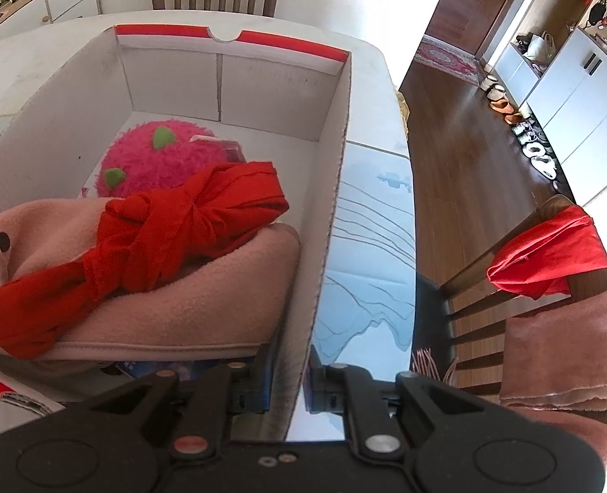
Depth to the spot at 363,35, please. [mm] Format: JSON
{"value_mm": 386}

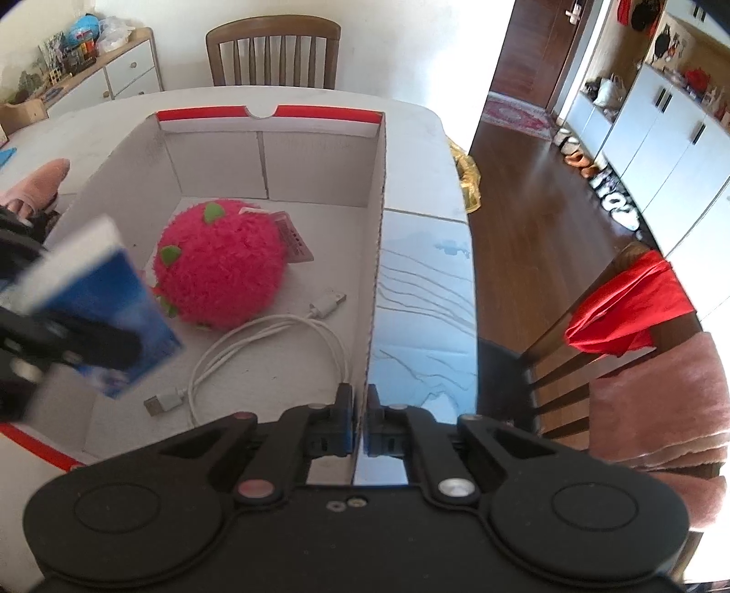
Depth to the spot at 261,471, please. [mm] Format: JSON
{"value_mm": 63}

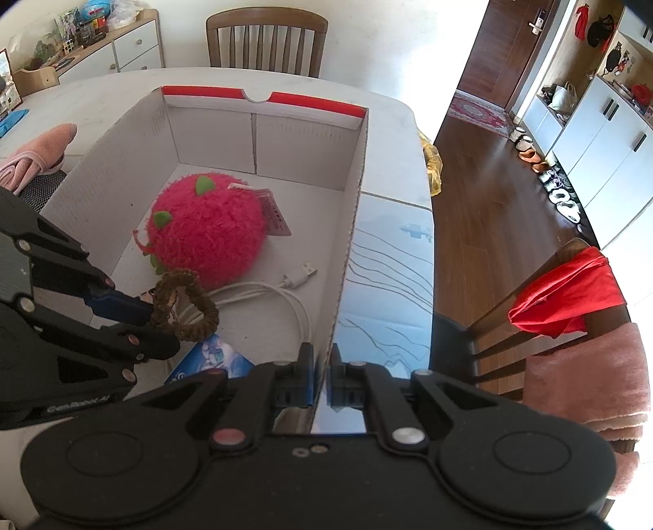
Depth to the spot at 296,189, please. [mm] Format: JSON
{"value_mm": 307}

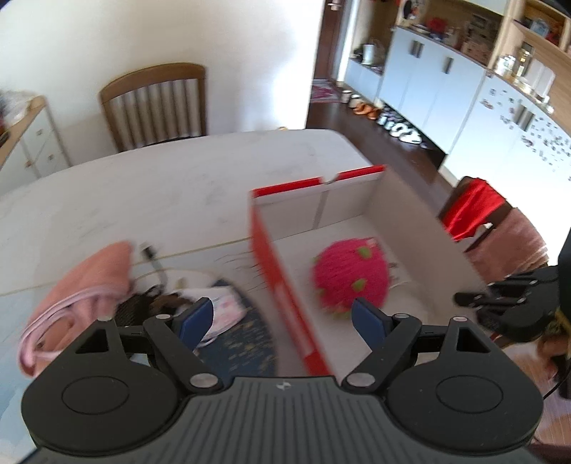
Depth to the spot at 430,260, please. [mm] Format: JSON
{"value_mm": 314}

